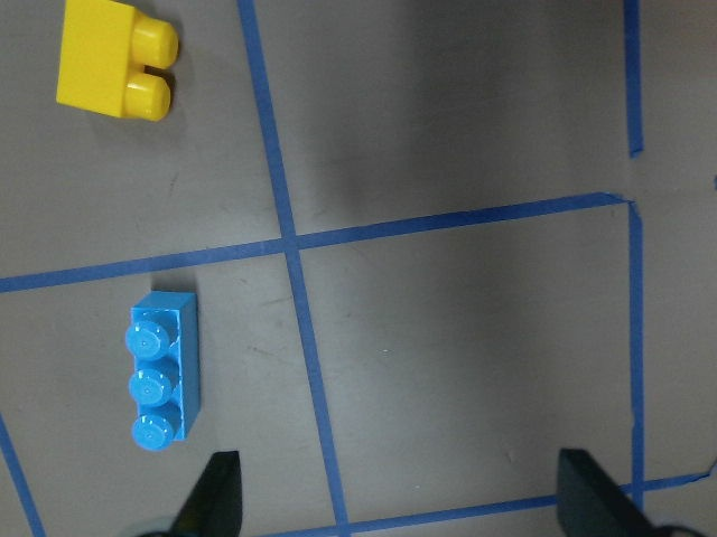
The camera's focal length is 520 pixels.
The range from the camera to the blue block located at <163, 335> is 31.7 centimetres.
